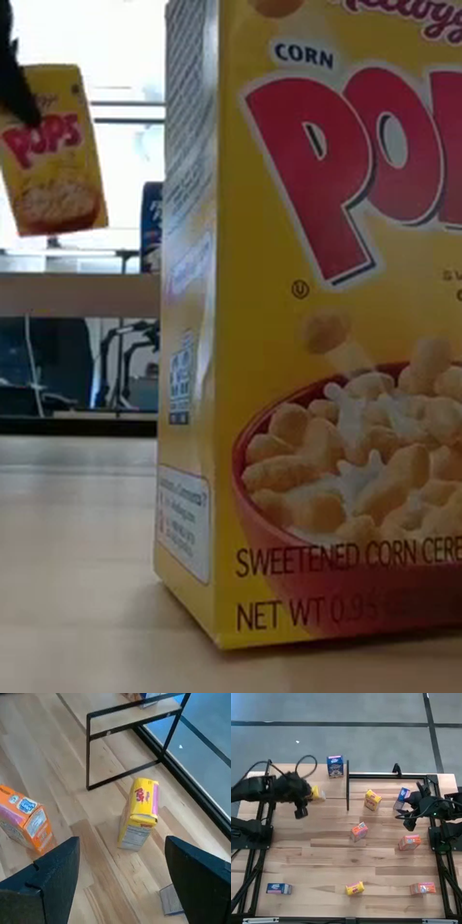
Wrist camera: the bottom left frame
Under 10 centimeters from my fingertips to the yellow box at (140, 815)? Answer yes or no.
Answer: no
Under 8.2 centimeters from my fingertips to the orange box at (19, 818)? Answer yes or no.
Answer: no
